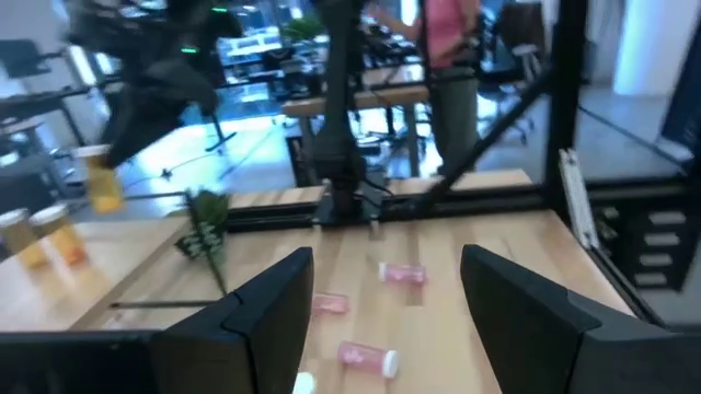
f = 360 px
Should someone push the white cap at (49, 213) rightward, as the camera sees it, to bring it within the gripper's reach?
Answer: yes
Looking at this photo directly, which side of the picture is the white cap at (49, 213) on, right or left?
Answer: left
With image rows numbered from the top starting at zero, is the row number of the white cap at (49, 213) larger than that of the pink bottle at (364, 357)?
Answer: no
